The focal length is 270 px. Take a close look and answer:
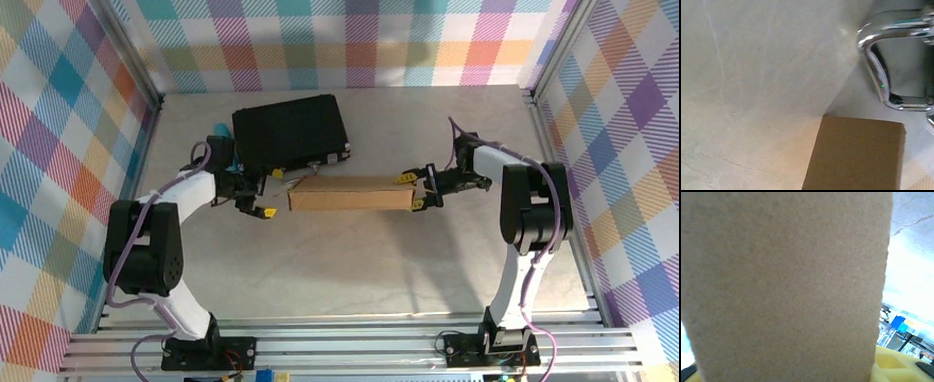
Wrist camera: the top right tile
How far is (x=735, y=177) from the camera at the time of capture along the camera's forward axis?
17.1cm

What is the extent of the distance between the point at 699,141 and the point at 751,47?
55mm

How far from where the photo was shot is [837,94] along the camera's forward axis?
0.166 m

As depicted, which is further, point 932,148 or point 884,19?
point 932,148

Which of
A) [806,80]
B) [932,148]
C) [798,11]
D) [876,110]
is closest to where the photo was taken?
[798,11]

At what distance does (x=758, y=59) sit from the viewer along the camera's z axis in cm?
11.2

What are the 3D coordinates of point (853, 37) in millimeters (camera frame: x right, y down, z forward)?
(23, -28, 135)

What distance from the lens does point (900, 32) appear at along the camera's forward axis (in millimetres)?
114

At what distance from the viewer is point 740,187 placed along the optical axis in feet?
0.608

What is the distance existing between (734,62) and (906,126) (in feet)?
0.778

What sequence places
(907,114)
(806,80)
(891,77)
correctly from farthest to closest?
1. (907,114)
2. (891,77)
3. (806,80)

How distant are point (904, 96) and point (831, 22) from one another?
10.3 centimetres

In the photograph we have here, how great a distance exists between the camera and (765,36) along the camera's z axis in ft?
0.349

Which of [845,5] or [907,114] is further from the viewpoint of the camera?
[907,114]

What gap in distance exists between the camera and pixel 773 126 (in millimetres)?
153

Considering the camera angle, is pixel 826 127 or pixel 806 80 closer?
pixel 806 80

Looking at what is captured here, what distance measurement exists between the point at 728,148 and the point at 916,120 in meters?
0.225

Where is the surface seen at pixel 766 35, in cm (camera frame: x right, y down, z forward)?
(-1.6, -2.3, 10.6)

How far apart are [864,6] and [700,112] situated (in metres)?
0.087

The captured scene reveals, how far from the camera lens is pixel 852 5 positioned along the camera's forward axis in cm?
12.0

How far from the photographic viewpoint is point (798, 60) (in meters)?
0.126

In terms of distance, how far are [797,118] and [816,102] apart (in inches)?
0.59

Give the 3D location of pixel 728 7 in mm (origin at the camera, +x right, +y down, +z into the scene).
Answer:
(-26, -28, 90)
